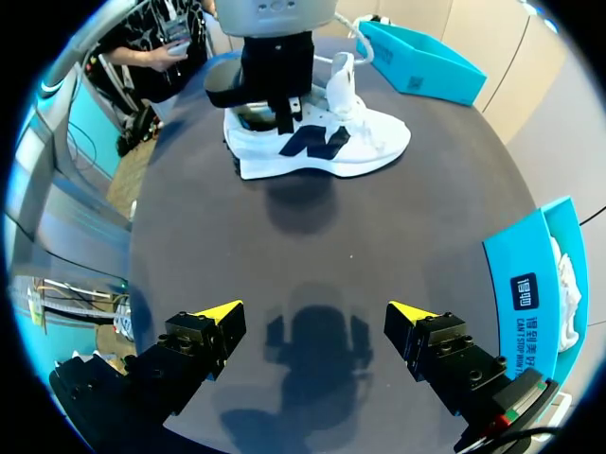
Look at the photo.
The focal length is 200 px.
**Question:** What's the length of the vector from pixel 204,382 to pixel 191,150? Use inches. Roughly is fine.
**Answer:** My estimate is 17 in.

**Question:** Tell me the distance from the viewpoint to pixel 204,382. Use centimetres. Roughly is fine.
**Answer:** About 19 cm from the camera.

